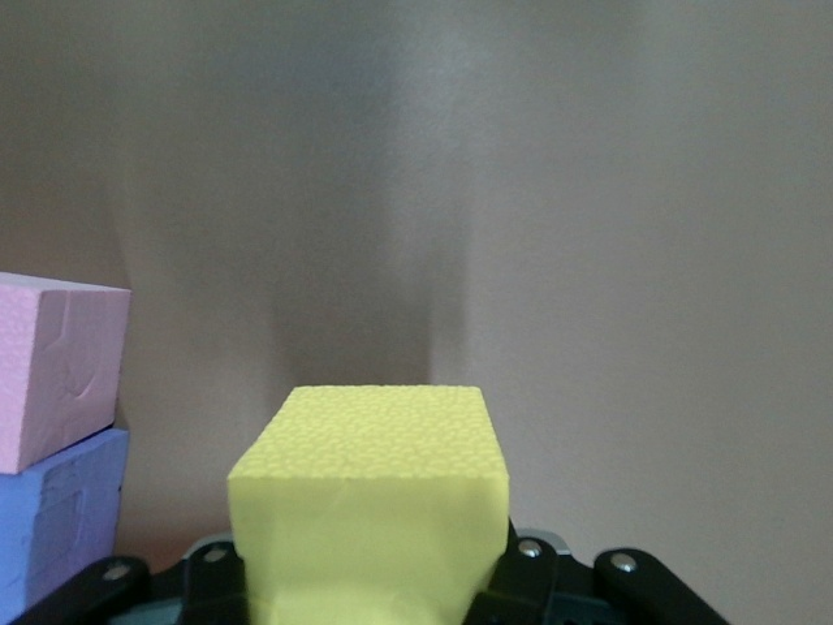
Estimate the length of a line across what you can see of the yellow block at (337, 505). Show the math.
Actual size ~ 5.9 cm
Edge pixels: (231, 505), (508, 505)
Size in pixels = 508 - 231 = 277 px
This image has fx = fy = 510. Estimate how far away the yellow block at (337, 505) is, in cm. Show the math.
Distance = focal length * actual size / size in pixels = 510 * 5.9 / 277 = 10.9 cm
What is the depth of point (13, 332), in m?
0.158
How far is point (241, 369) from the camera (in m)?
0.228
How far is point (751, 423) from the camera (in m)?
0.250
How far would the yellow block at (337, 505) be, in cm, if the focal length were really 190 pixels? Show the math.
Distance = focal length * actual size / size in pixels = 190 * 5.9 / 277 = 4.0 cm
